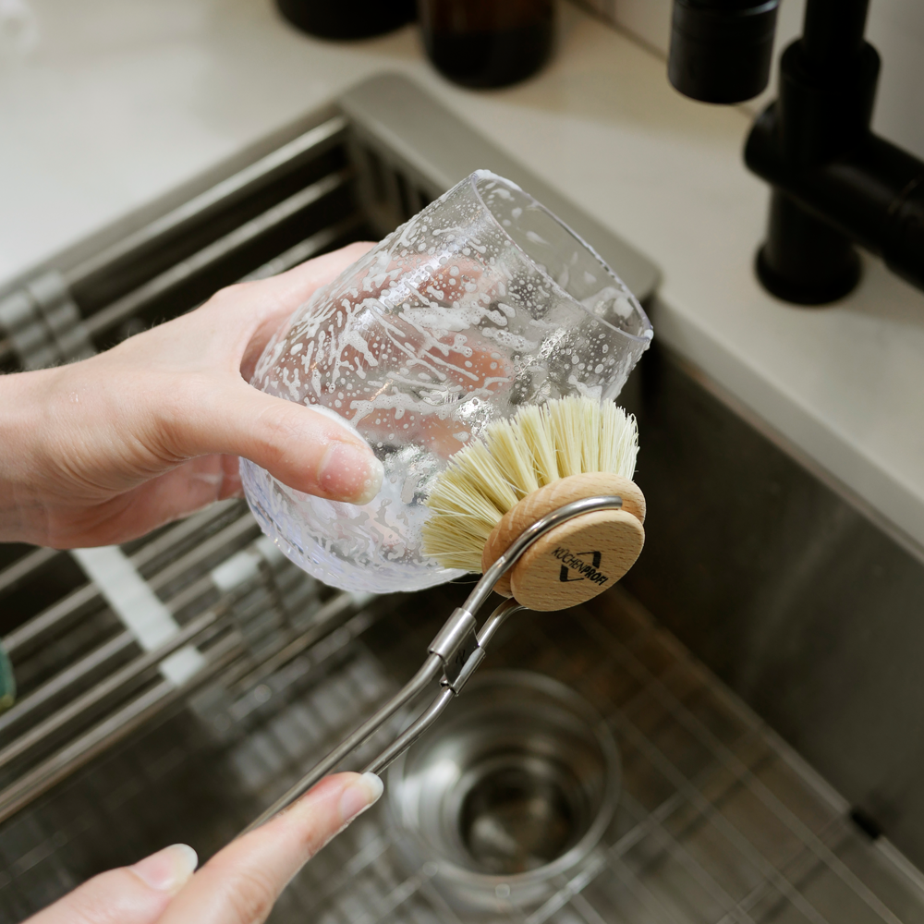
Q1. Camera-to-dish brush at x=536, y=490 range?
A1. 0.395 m

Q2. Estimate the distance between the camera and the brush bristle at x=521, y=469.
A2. 0.397 m

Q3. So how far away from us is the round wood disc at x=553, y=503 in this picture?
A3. 0.386 m

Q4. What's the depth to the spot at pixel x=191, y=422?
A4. 0.446 m

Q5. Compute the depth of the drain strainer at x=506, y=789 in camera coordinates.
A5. 0.706 m

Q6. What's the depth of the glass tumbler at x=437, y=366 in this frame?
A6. 0.406 m

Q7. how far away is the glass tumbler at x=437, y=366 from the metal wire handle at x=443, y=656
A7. 0.076 m

